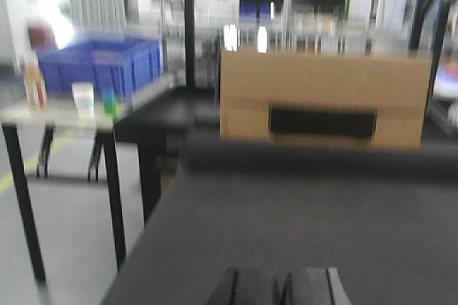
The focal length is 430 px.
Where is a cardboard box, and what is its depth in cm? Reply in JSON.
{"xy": [385, 87], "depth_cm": 94.3}
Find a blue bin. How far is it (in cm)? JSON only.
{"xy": [125, 64], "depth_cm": 149.6}
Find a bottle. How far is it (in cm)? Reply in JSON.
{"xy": [34, 81], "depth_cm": 139.6}
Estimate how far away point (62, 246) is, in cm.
189.2
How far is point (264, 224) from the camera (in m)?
0.79
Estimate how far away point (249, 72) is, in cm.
93.4
